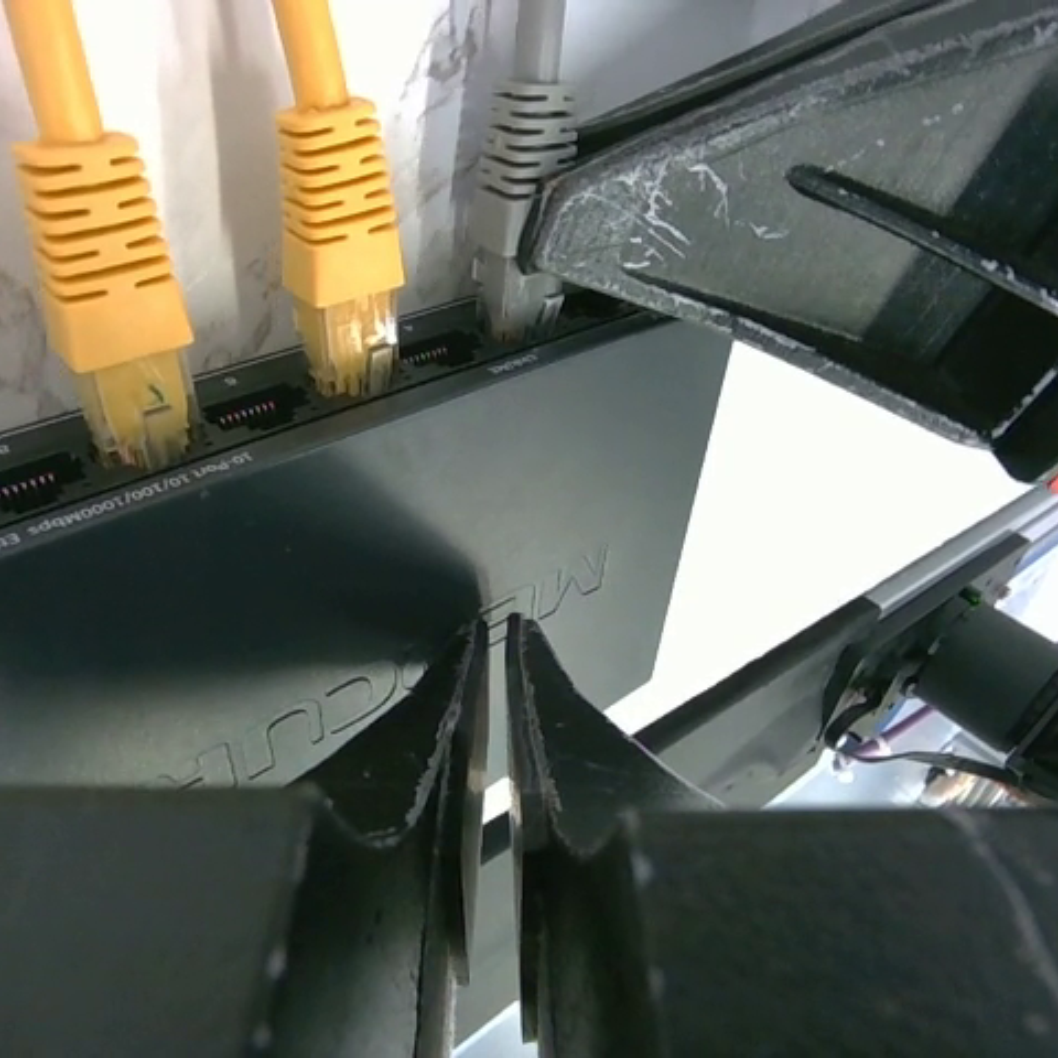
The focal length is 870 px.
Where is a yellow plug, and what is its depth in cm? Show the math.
Position in the image: (342, 258)
Endpoints: (282, 198), (390, 195)
Size in the image = √((390 - 282)² + (198 - 195)²) = 108 px
Real size ≈ 1.3 cm
Distance = focal length · real size / size in the image = 870 · 1.3 / 108 = 10.5 cm
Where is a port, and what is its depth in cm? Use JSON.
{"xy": [18, 490], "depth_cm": 10.0}
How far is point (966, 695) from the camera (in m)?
0.429
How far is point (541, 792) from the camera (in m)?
0.081
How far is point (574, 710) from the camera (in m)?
0.104
